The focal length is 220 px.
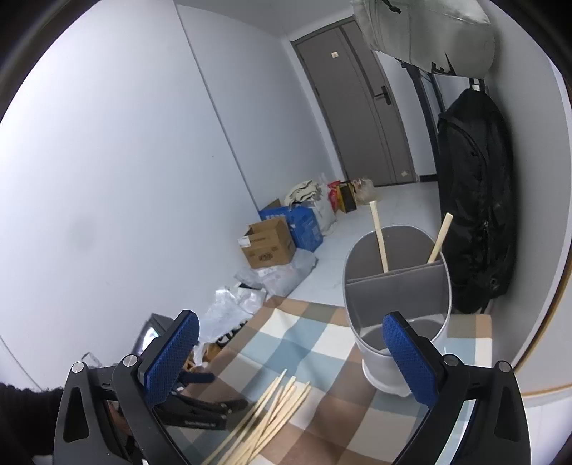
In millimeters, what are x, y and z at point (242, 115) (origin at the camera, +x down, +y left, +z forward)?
(-955, 362, 1348)

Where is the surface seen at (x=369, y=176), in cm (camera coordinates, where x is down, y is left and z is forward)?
(-81.9, -88.2, 232.5)

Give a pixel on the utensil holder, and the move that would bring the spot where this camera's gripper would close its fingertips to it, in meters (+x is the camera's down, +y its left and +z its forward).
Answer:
(397, 297), offset (0.016, -0.110, 0.080)

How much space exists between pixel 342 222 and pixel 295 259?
69.0 centimetres

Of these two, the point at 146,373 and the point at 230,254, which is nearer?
the point at 146,373

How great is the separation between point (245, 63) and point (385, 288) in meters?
2.032

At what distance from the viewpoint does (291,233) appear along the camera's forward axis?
138.3cm

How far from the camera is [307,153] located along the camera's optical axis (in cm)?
200.2

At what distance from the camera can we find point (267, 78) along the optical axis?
1566 millimetres

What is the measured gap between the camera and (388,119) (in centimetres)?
182.7

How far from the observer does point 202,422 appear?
161 mm

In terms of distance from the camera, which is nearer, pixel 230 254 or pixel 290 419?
pixel 290 419

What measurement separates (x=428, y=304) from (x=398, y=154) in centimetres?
230.1

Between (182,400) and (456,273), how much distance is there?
510 mm

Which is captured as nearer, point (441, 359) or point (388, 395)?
point (441, 359)

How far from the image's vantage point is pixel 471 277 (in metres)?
0.323

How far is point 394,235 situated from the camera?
0.220 meters

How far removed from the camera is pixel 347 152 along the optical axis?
2.299m
